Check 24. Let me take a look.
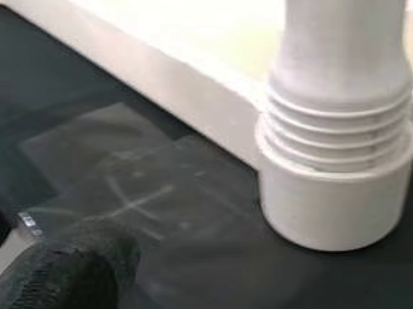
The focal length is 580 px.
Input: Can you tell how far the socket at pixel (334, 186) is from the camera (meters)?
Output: Approximately 0.158 meters.
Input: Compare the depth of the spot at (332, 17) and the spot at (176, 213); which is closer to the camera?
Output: The spot at (332, 17).
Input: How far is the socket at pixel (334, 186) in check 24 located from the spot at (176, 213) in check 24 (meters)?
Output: Approximately 0.060 meters.
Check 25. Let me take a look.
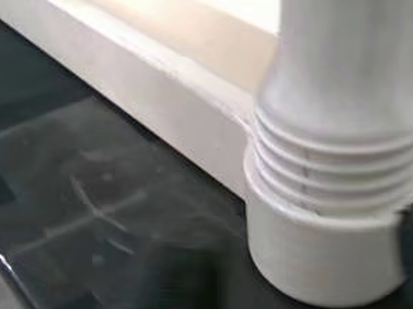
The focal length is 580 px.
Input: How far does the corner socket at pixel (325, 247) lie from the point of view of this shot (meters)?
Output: Approximately 0.122 meters.
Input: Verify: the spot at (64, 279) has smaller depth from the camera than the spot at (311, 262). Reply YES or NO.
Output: NO.
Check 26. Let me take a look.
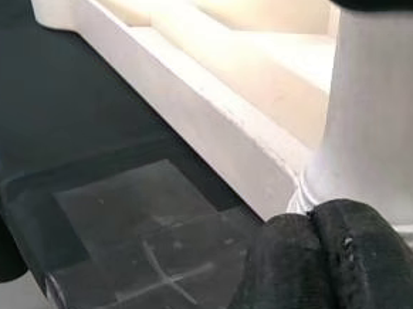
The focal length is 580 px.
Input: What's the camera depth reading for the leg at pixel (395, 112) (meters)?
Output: Approximately 0.116 meters.
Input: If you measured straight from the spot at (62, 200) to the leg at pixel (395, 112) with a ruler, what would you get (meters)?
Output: Approximately 0.132 meters.
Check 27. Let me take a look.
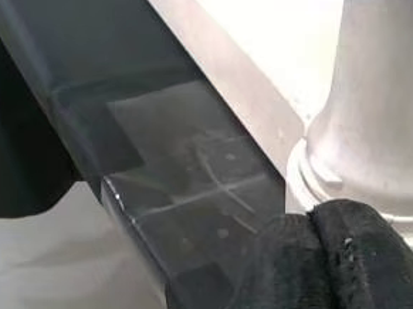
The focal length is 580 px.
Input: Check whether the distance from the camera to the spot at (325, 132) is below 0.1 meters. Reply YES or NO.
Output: NO.
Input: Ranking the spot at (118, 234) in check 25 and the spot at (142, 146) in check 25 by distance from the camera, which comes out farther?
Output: The spot at (142, 146) in check 25.
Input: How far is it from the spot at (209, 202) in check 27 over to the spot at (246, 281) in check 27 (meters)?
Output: Approximately 0.115 meters.
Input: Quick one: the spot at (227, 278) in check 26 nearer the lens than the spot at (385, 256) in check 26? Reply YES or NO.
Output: NO.
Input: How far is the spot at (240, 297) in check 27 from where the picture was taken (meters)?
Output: Approximately 0.070 meters.
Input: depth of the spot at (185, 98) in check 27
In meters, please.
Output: Approximately 0.235 meters.
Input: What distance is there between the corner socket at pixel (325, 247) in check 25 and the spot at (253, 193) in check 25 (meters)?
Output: Approximately 0.021 meters.
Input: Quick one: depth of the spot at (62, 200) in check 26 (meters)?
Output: Approximately 0.211 meters.
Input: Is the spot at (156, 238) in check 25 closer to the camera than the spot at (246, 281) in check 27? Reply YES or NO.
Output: NO.
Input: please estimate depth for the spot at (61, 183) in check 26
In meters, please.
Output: Approximately 0.221 meters.
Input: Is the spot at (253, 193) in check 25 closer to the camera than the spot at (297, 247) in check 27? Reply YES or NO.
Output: NO.
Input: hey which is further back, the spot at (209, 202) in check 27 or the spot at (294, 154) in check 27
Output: The spot at (209, 202) in check 27.
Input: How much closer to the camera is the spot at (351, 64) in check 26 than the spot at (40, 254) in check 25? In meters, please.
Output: 0.045 meters.
